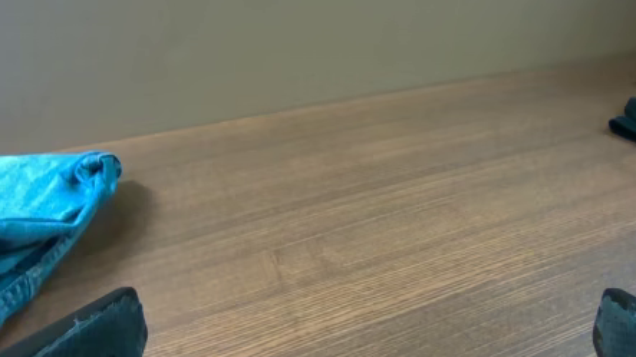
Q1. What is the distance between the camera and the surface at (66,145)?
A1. Its depth is about 23.0 in.

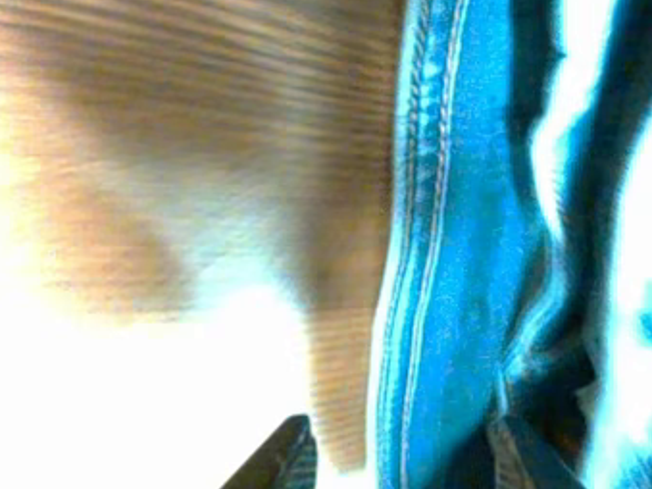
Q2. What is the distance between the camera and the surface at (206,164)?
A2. Its depth is about 3.7 in.

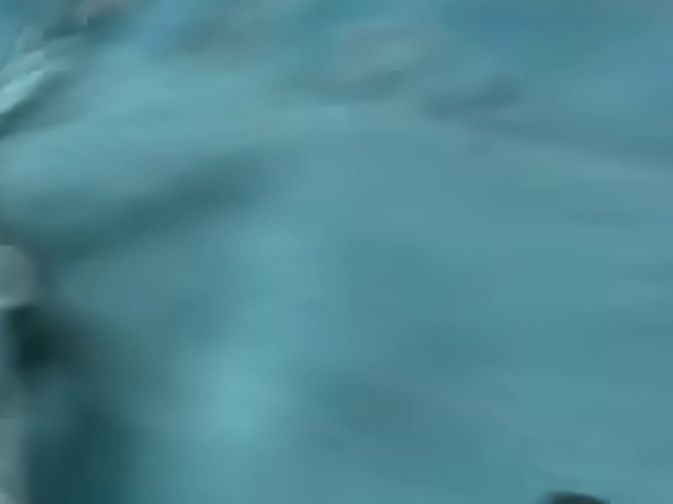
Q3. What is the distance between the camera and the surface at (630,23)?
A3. Its depth is about 8.6 in.

